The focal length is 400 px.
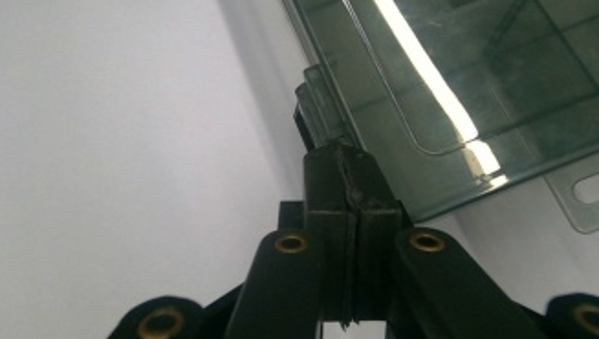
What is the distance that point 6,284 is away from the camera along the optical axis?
14.8cm

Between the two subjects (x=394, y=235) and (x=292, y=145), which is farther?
(x=292, y=145)

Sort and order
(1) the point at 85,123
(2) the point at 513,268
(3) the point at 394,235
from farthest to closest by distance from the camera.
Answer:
(1) the point at 85,123 → (2) the point at 513,268 → (3) the point at 394,235

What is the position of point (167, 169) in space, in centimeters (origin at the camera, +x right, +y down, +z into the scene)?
(-5.1, 0.0, 15.5)

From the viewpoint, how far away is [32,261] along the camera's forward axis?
0.150 m

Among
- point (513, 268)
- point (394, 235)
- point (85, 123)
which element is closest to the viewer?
point (394, 235)

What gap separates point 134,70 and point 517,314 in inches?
6.38

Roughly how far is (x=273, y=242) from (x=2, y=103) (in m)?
0.159

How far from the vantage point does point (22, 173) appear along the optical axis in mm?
159

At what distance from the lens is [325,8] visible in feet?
0.532

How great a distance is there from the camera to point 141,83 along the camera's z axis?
165 mm

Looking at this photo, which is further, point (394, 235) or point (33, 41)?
point (33, 41)

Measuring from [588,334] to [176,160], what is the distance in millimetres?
136

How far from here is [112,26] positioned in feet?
0.568

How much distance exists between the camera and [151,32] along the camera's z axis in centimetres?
17.1

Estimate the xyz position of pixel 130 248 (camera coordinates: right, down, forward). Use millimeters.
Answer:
(-62, 29, 148)

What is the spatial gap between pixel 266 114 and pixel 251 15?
0.154 ft

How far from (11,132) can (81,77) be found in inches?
1.40

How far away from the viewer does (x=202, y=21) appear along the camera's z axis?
171 mm

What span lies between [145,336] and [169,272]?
0.096m

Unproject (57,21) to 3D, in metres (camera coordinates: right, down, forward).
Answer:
(-0.109, -0.067, 0.176)

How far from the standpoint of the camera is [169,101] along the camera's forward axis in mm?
162

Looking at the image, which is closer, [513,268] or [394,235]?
[394,235]
